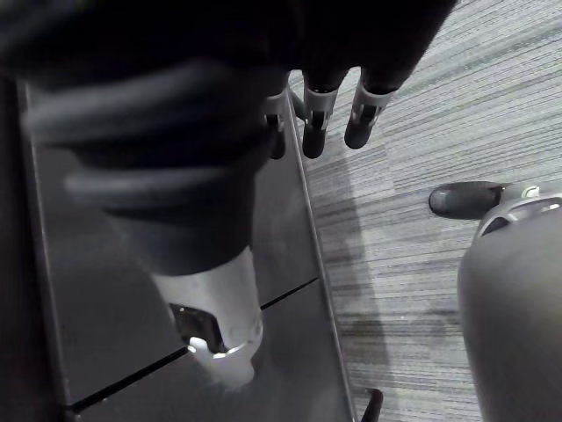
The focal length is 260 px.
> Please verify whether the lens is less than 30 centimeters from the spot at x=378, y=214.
no
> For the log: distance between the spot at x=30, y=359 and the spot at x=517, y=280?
about 25.3 centimeters
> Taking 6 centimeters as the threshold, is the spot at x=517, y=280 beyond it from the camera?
yes
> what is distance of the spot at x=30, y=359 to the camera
about 12.0 centimeters
